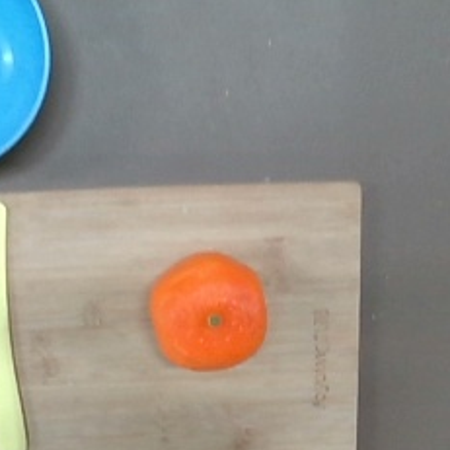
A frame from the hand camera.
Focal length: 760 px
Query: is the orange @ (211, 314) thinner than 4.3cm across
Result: nope
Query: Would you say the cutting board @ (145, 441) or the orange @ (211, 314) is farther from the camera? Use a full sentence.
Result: Of the cutting board @ (145, 441) and the orange @ (211, 314), the one sitting further away is the cutting board.
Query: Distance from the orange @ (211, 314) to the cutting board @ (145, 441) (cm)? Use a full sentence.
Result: The direct distance between the cutting board @ (145, 441) and the orange @ (211, 314) works out to 12.5cm.
